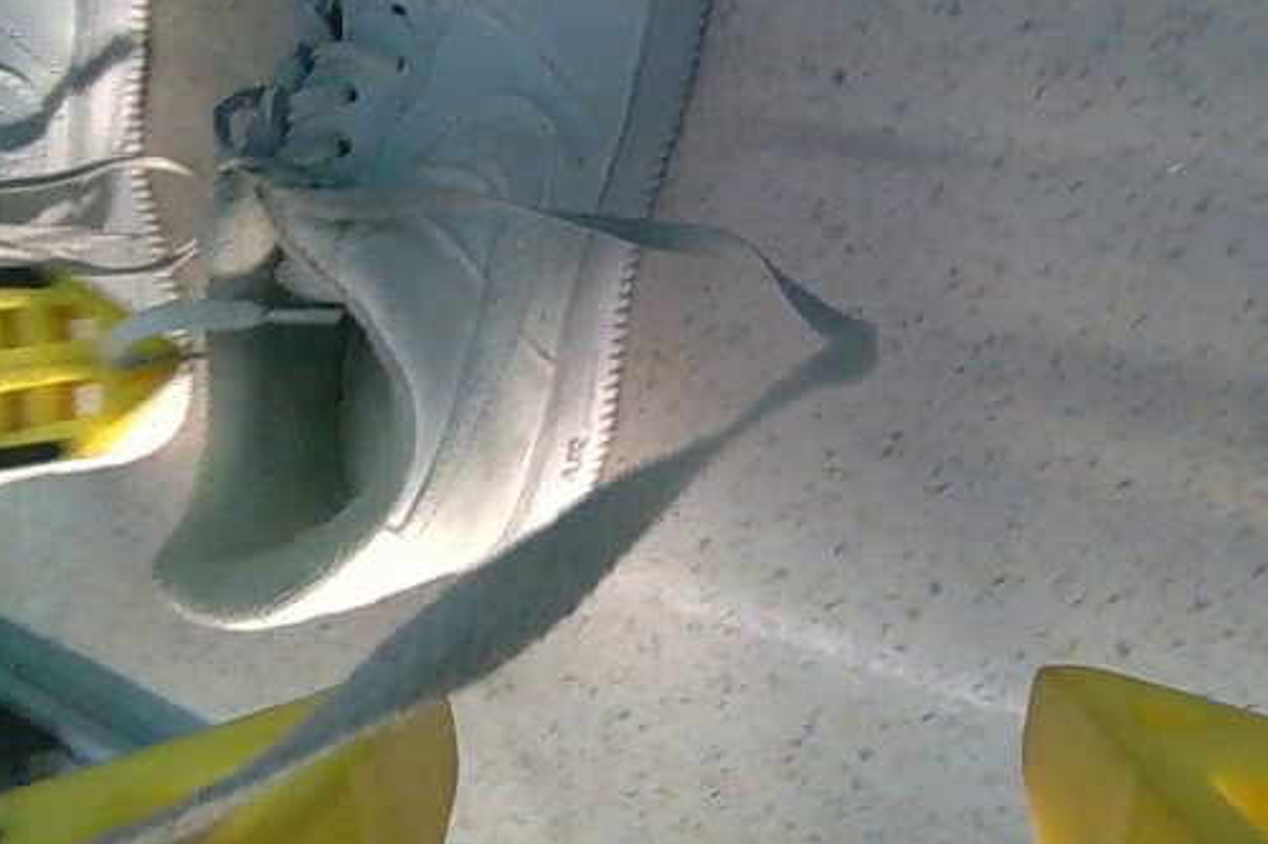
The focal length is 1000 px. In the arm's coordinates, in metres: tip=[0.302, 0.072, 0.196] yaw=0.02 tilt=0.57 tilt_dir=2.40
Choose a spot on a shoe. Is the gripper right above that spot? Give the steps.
Shoe: pixel (508, 8)
Spot straight below the gripper: (1031, 428)
Gap right in the image ≈ -0.122 m
Gap up in the image ≈ 0.109 m
Image right, in the arm's axes = (cos(yaw), sin(yaw)) = (cos(0.02), sin(0.02)) = (1.000, 0.020)
Image up, in the arm's axes = (-sin(yaw), cos(yaw)) = (-0.020, 1.000)
Move = gap right × image right + gap up × image up = -0.122 × (1.000, 0.020) + 0.109 × (-0.020, 1.000) = (-0.124, 0.107) m
New position = tip + move = (0.302, 0.072) + (-0.124, 0.107) = (0.178, 0.179) m
Length of the move = √((-0.124)² + 0.107²) = 0.164 m
Lined up (within 0.02 m)? 0.164 ≥ 0.02, so no
